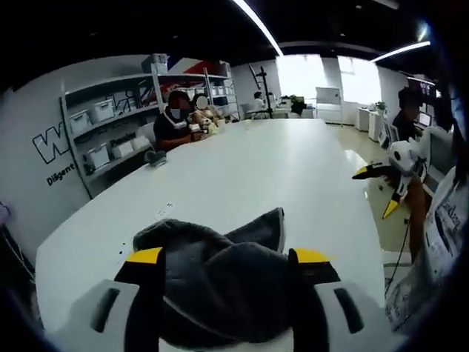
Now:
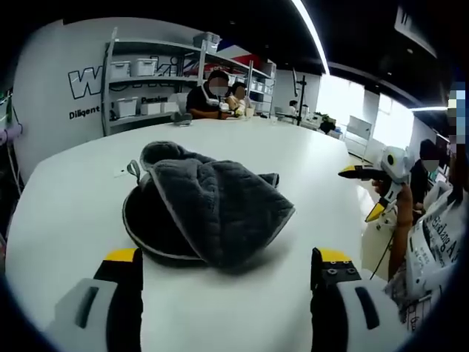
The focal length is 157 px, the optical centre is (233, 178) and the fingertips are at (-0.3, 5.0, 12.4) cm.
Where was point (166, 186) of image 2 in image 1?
[182, 305]
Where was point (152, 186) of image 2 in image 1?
[172, 307]
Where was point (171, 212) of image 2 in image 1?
[195, 322]
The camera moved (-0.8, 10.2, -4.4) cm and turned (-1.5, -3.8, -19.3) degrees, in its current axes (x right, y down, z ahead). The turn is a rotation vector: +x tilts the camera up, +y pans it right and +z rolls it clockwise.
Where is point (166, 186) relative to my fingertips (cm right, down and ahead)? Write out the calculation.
Match in image 1: (182, 305)
Lens distortion: too large to triangulate
Depth by eye ≈ 17.0 cm
Right of the camera ≈ -7.7 cm
Down from the camera ≈ 0.9 cm
From the fingertips = (right, down, depth) - fingertips = (-7.7, 0.9, 17.0) - (-0.3, 5.0, 12.4) = (-7.4, -4.1, 4.6) cm
Between the fingers? no
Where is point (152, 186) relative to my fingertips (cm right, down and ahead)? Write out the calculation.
Match in image 1: (172, 307)
Lens distortion: too large to triangulate
Depth by eye ≈ 17.7 cm
Right of the camera ≈ -10.1 cm
Down from the camera ≈ 1.0 cm
From the fingertips = (right, down, depth) - fingertips = (-10.1, 1.0, 17.7) - (-0.3, 5.0, 12.4) = (-9.8, -4.0, 5.3) cm
Between the fingers? no
